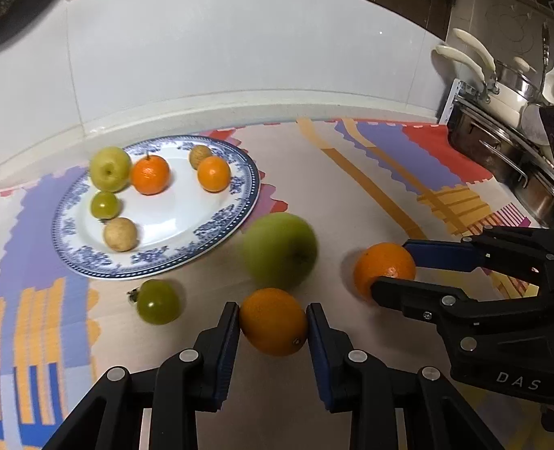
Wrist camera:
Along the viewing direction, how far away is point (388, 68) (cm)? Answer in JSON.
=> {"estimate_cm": 36.8}
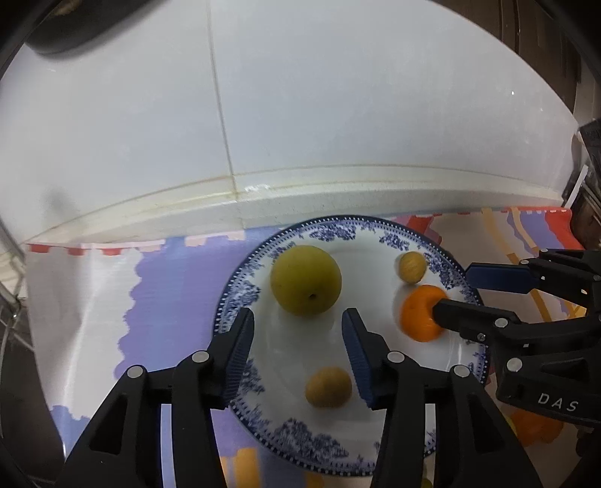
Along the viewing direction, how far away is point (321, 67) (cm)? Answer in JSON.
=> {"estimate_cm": 13.3}
